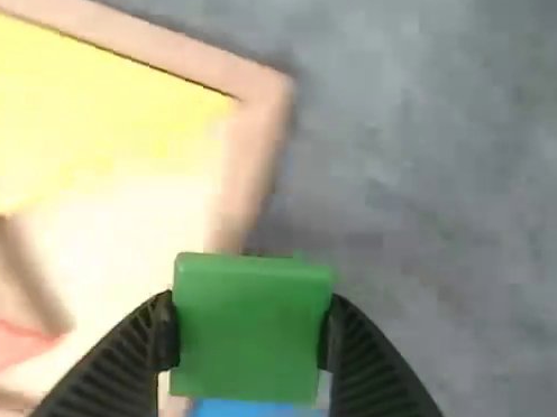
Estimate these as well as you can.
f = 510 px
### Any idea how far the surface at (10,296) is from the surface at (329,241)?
roughly 8.7 centimeters

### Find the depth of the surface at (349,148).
Somewhere near 14.3 centimeters.

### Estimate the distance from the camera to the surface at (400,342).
The surface at (400,342) sits about 15.3 centimeters away.

